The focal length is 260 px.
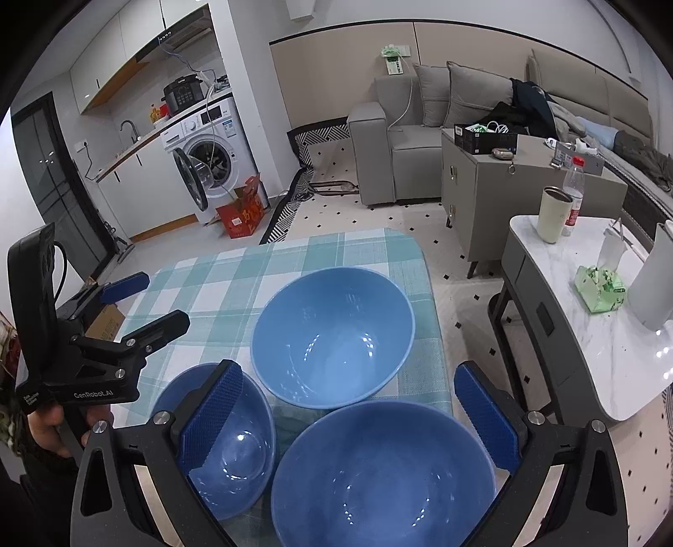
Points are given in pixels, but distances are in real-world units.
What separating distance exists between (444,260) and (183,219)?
205.5 centimetres

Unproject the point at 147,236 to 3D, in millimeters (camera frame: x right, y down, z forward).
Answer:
(-2033, -557, 1973)

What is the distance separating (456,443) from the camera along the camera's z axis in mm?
164

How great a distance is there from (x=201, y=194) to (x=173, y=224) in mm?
976

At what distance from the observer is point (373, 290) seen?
29.5 centimetres

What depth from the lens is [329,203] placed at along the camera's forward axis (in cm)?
155.4

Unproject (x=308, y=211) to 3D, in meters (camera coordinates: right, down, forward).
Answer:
(-0.248, -0.490, 1.527)

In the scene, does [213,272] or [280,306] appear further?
[213,272]

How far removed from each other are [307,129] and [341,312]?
190.9cm

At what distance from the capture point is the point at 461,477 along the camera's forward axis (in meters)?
0.152

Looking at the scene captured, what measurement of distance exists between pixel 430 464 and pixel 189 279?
0.578 metres

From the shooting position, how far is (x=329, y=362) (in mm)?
302

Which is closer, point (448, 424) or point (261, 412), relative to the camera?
point (448, 424)

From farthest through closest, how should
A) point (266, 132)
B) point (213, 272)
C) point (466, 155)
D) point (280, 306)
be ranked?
point (266, 132) → point (466, 155) → point (213, 272) → point (280, 306)

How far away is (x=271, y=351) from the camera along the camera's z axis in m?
0.266

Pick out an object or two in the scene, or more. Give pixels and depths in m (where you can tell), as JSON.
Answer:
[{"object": "light blue bowl", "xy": [332, 337], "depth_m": 0.320}, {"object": "darker bowl", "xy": [383, 476], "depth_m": 0.198}, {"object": "marble-topped coffee table", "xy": [589, 337]}]

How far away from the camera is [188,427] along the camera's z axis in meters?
0.063

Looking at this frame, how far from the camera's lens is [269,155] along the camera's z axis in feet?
4.614
